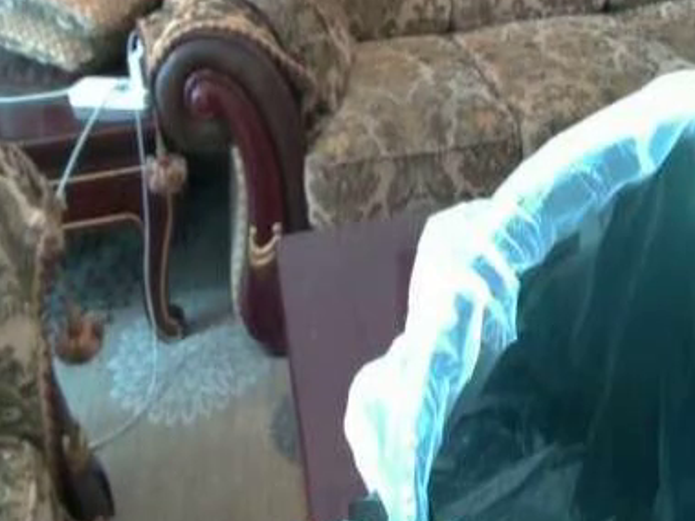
The z-distance from the camera to point column 387, row 85 is 154.5 centimeters.
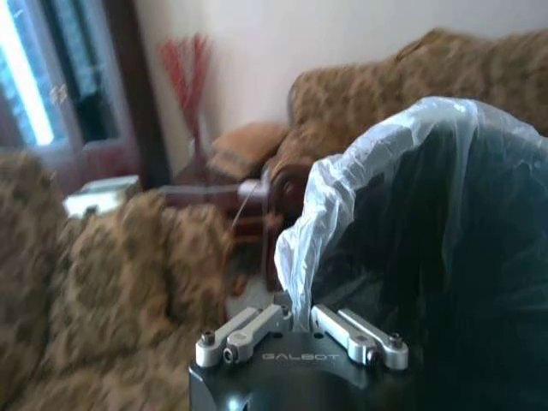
The z-distance from the camera to point column 264, row 190 is 155.0 centimeters.
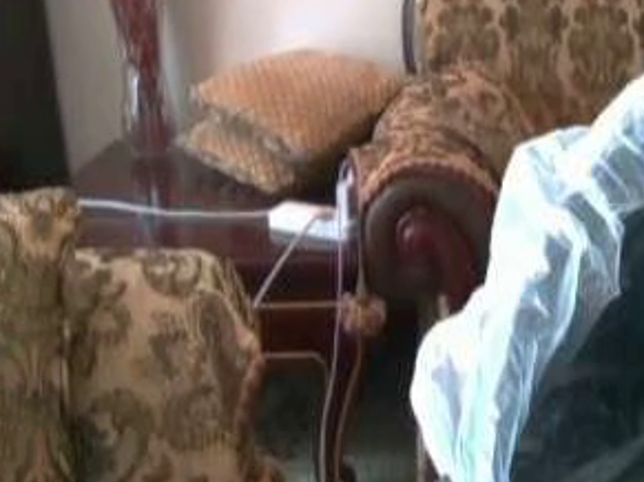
The z-distance from the camera to point column 21, row 111 is 218.4 centimeters.
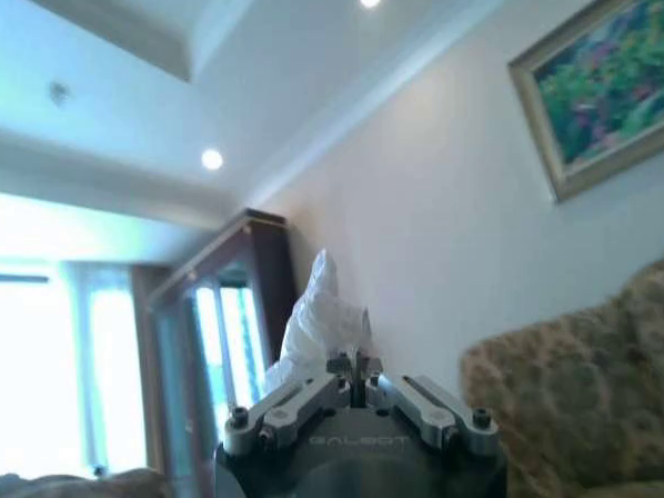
The z-distance from the camera to point column 445, row 56 is 224.6 centimeters.
